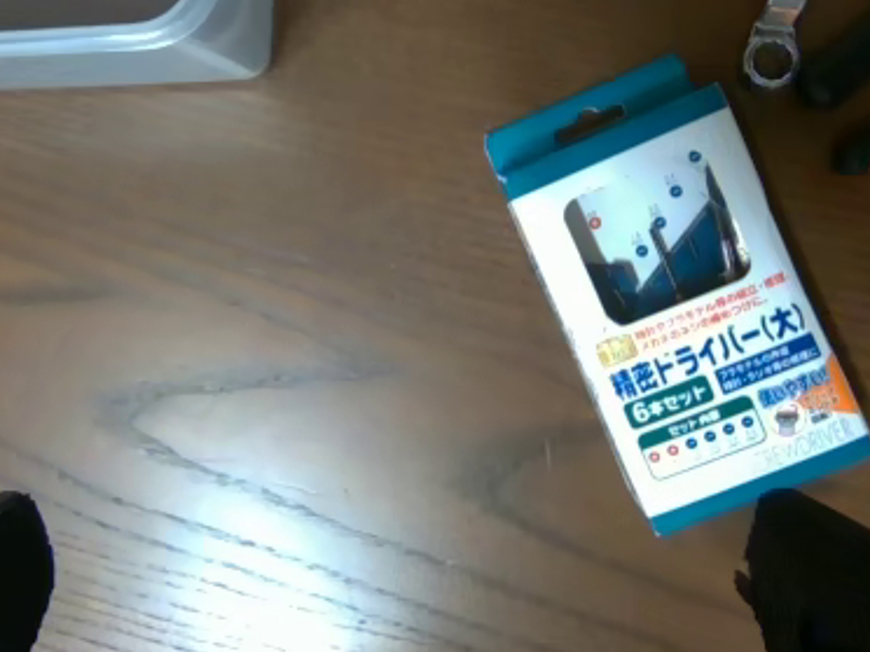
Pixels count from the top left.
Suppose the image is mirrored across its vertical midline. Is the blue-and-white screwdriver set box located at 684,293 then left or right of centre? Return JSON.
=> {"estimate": "left"}
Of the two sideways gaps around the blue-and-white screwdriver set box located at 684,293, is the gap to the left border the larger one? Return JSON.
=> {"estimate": "yes"}
